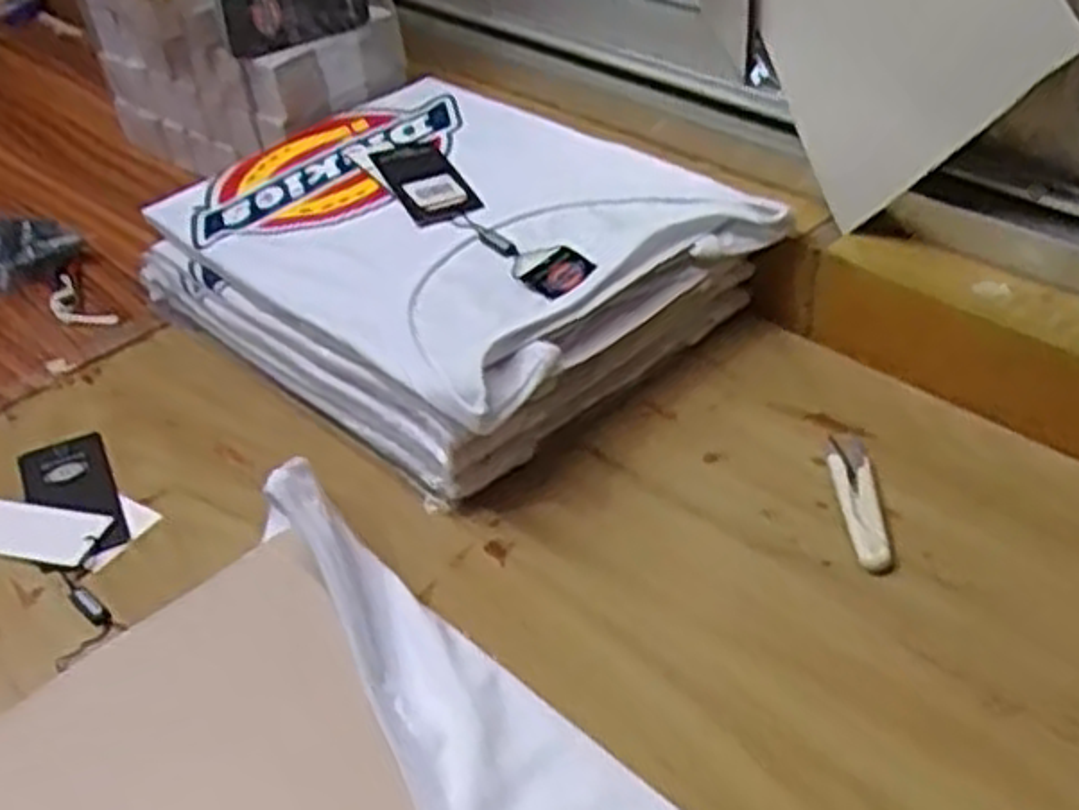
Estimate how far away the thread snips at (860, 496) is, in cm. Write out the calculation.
Edges: (841, 437), (880, 575)
Actual span ≈ 7.7 cm
Apparent span = √((880 - 841)² + (575 - 437)²) = 143 px
Focal length ≈ 1150 px
Distance = focal length × actual span / apparent span = 1150 × 7.7 / 143 = 61.9 cm
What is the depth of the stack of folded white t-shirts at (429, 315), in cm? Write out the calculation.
Edges: (145, 282), (791, 221)
Actual span ≈ 43.5 cm
Apparent span = √((791 - 145)² + (282 - 221)²) = 649 px
Distance = focal length × actual span / apparent span = 1150 × 43.5 / 649 = 77.1 cm
